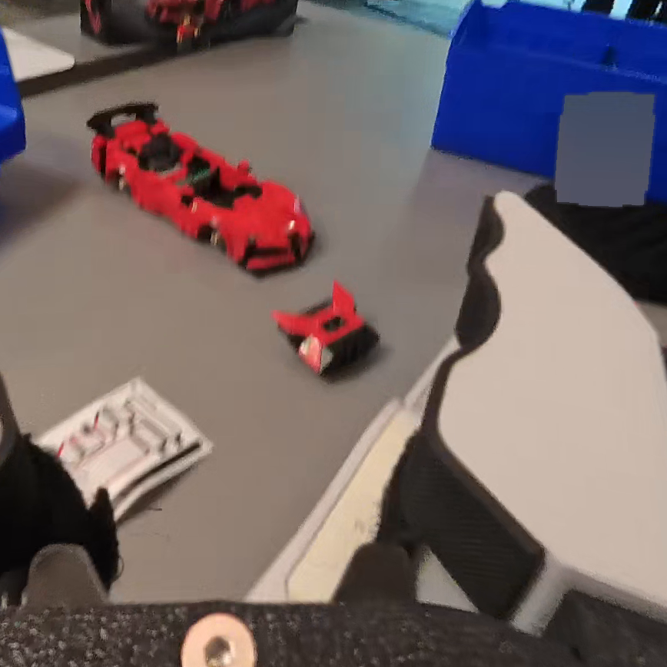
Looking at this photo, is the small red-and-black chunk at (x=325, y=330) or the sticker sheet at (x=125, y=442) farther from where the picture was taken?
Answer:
the small red-and-black chunk
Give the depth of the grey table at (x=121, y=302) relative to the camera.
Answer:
approximately 13.0 in
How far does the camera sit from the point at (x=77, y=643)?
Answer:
approximately 2.1 in
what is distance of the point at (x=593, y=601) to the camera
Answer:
approximately 2.7 in
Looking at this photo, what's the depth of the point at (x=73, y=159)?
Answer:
approximately 16.9 in
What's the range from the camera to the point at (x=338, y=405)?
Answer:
approximately 12.4 in
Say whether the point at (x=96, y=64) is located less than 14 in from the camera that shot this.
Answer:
no
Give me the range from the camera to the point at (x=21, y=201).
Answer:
approximately 14.8 in
